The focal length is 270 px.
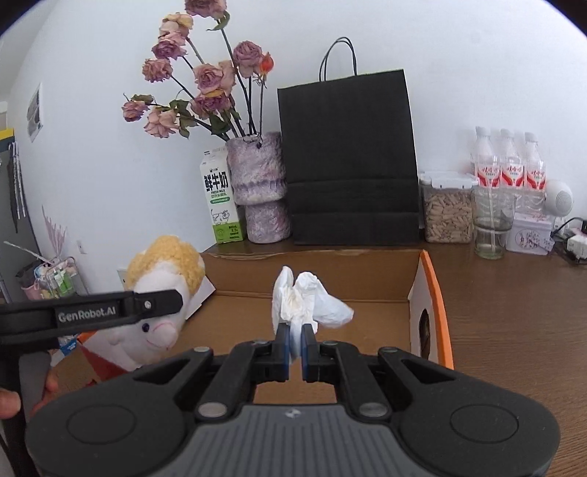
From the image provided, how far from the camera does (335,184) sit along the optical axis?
0.492m

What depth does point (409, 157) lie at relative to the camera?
41.0 centimetres

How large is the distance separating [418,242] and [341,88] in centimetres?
32.0

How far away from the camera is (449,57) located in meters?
0.373

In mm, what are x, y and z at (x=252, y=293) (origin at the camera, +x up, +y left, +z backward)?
(-41, 60, -389)

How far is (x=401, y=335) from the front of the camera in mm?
267

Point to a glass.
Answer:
(492, 228)

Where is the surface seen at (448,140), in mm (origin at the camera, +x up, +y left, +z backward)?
(261, -321, -461)

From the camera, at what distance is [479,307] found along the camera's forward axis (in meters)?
0.280

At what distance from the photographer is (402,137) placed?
0.401 m

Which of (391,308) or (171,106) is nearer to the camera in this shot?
(391,308)

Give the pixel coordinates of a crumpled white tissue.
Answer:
(312, 300)

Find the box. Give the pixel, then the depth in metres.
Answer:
(433,293), 0.208 metres

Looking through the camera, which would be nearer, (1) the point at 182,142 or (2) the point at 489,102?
(2) the point at 489,102

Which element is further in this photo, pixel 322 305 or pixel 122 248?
pixel 122 248

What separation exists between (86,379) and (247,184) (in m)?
0.460

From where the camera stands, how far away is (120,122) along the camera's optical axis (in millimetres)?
749

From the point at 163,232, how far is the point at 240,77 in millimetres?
636

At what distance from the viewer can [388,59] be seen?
0.428 m

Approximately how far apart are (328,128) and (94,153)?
1.031 metres

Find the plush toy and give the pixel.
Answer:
(164, 285)

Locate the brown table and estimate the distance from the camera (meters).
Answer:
(514, 312), 0.250 meters
